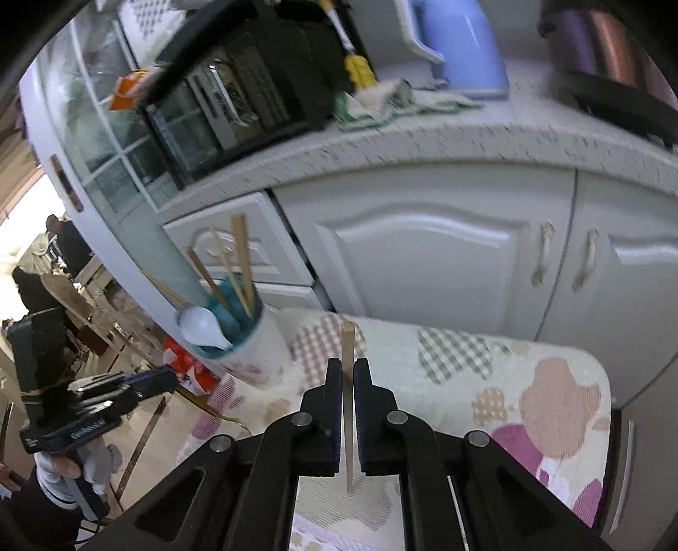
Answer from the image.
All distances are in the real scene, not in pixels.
Question: Give me the direct distance from pixel (x=443, y=337) to pixel (x=140, y=416).
Answer: ~1.72 meters

Question: Please report the distance between the lens and pixel (x=299, y=450).
Answer: ~0.07 meters

Question: If you stretched a string from pixel (x=277, y=306) straight to pixel (x=385, y=451), how long would it be?
Answer: ~0.59 meters

Question: How distant is pixel (x=178, y=214) from pixel (x=299, y=450)?
Answer: ~0.66 meters

